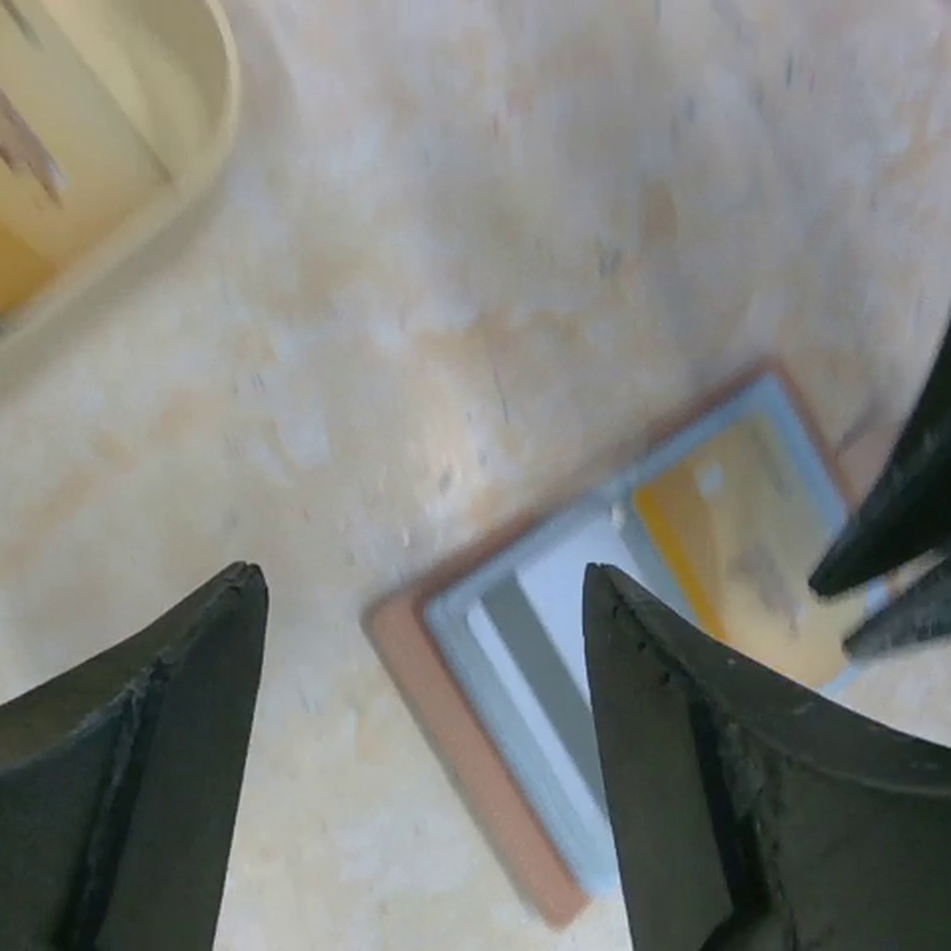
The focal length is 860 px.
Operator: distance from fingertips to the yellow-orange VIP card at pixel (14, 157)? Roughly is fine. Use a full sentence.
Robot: The separation between the fingertips and the yellow-orange VIP card at pixel (14, 157) measures 146 mm.
